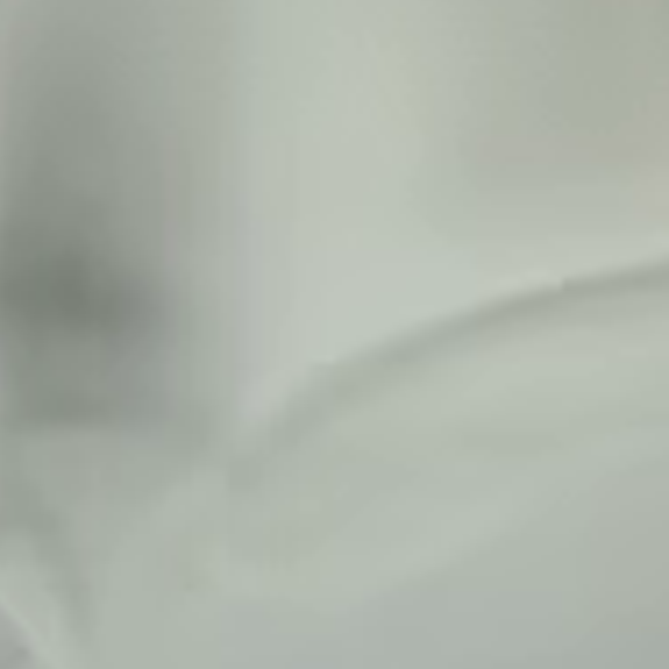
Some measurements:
- What's the distance from my viewpoint to the spot at [224, 188]? Round it.
- about 21 centimetres
- So how far away from us is the spot at [266, 202] in this picture? Round it.
- about 22 centimetres
- Distance of the spot at [266, 444] from camera < 15 centimetres?
- no
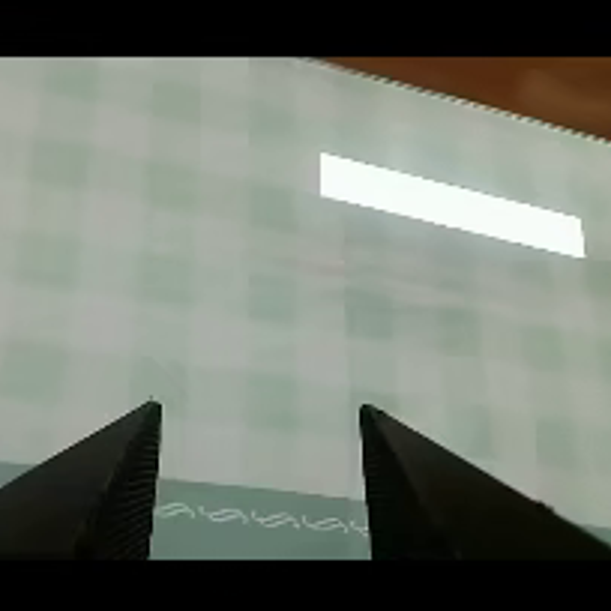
- What's the distance from my viewpoint to the spot at [414, 232]? Round it.
- about 58 centimetres
- So how far away from us is the spot at [426, 339] in this picture? Round it.
- about 55 centimetres
- Distance of the spot at [106, 202] from camera < 25 centimetres?
- no
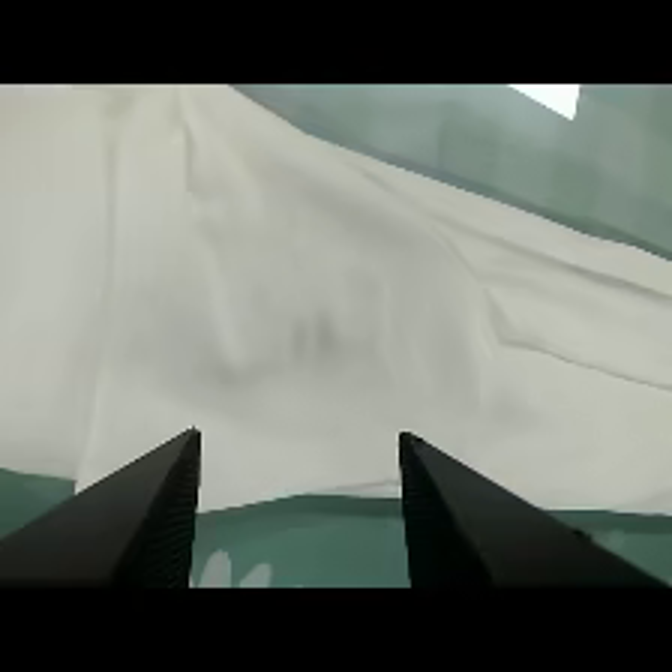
- What's the distance from my viewpoint to the spot at [64, 355]? Round it.
- about 26 centimetres
- So how far away from us is the spot at [256, 544] in this picture? Round it.
- about 30 centimetres
- Distance of the spot at [43, 277] from camera < 10 centimetres?
- no
